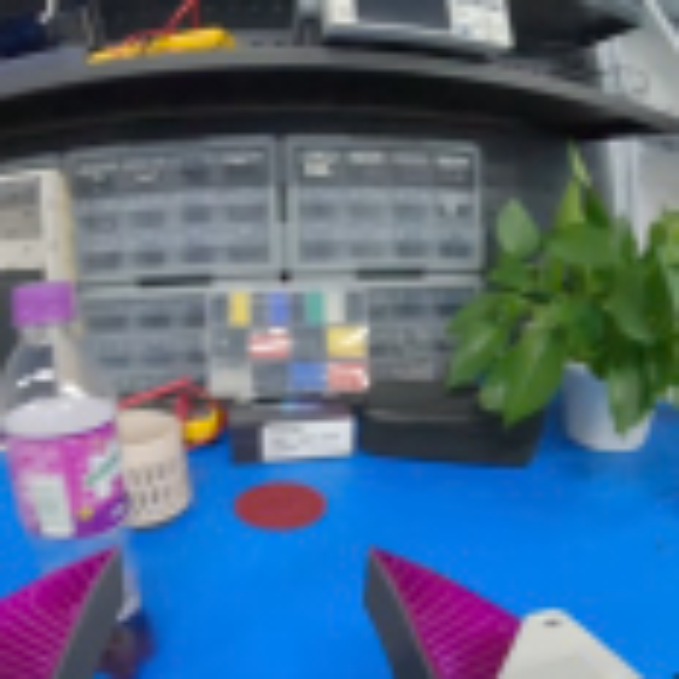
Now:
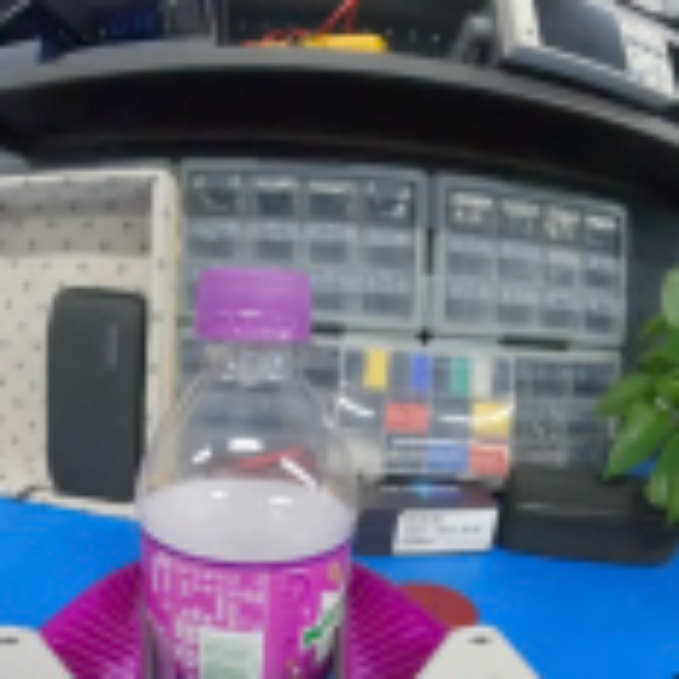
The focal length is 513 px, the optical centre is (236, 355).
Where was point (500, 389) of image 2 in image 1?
[354, 316]
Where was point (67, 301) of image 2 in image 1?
out of view
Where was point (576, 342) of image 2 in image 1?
[432, 269]
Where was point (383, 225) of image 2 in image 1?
[239, 186]
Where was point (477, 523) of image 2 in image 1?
[335, 432]
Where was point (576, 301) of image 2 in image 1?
[429, 233]
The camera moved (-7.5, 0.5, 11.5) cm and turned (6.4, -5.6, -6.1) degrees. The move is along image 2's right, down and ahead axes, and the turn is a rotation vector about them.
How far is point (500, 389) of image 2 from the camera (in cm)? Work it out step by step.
Same point in image 1: (354, 316)
Lens distortion: too large to triangulate
Depth by eye ≈ 49.0 cm
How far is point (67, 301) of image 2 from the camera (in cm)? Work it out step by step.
Same point in image 1: out of view, so can't triangulate
Depth by eye ≈ 48.5 cm
